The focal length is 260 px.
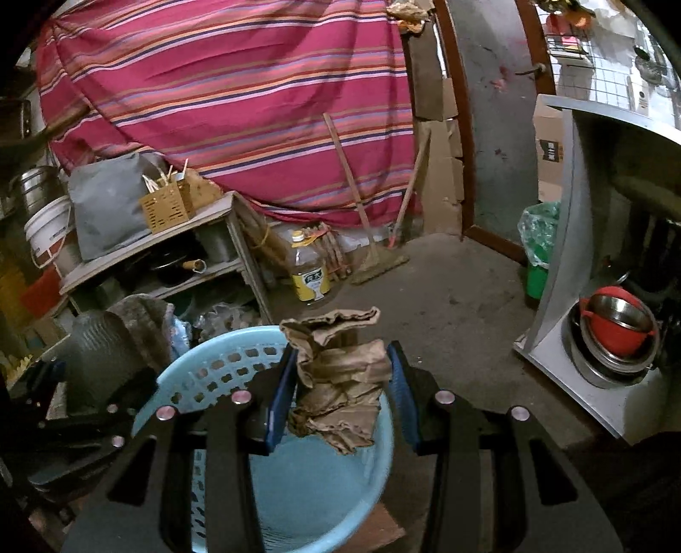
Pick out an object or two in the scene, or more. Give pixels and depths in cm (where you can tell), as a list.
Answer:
- pot (97, 339)
- crumpled brown paper wad (341, 383): 10.5 cm
- grey cabinet (553, 263): 41.6 cm

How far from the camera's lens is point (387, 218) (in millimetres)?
1406

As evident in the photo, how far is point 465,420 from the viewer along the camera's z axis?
6.2 cm

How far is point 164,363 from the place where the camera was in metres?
0.354

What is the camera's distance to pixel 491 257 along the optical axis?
1.237m

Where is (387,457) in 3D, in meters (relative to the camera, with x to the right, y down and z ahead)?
(0.032, 0.123, 0.149)

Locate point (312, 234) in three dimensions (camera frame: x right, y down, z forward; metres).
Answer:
(-0.121, -0.191, 1.087)

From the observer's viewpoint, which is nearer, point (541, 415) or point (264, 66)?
point (541, 415)

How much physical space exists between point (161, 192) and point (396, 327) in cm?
94.7

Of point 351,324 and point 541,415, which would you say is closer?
point 351,324

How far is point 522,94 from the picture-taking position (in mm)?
711

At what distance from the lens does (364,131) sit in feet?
3.775

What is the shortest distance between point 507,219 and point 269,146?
1.217 meters

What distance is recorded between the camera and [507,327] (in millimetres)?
842

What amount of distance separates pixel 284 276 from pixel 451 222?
102.1 cm

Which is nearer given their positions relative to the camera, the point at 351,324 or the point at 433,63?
the point at 351,324

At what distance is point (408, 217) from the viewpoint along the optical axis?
1.451 metres

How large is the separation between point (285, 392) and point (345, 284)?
116.5 cm
